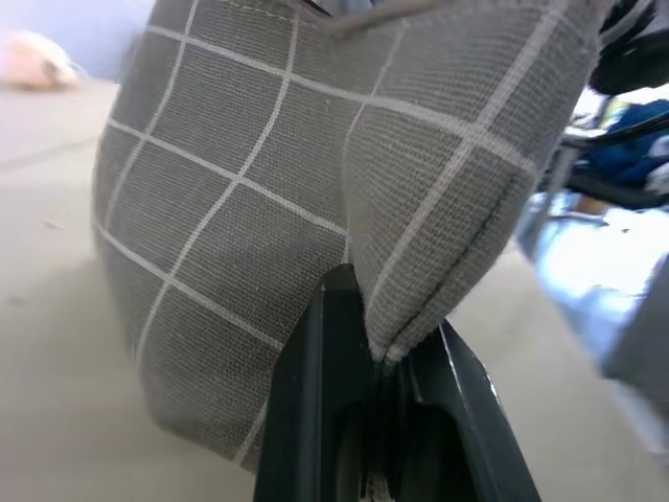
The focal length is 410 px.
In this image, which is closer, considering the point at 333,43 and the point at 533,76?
the point at 533,76

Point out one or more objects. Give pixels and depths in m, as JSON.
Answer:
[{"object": "grey plaid pouch", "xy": [315, 200], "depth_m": 0.104}]

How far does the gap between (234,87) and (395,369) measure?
0.099m

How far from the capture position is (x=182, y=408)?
10.2 centimetres

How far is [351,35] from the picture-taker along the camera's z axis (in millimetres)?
106

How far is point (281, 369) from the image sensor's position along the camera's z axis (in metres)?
0.060

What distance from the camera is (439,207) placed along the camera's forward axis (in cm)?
6.2

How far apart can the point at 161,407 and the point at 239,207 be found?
5.6 centimetres

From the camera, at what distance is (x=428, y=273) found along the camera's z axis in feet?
0.204

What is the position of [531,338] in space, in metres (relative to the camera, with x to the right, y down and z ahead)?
(0.105, 0.045, 0.217)

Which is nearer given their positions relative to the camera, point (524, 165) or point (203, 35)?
point (524, 165)

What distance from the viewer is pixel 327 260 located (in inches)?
3.81

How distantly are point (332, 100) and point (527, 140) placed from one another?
0.198 feet

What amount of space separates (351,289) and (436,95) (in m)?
0.035

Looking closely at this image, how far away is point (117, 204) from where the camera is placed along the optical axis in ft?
0.435

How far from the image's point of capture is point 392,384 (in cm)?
6.2

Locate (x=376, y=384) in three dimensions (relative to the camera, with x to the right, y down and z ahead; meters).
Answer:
(0.007, 0.019, 0.061)

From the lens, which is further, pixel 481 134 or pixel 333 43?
pixel 333 43
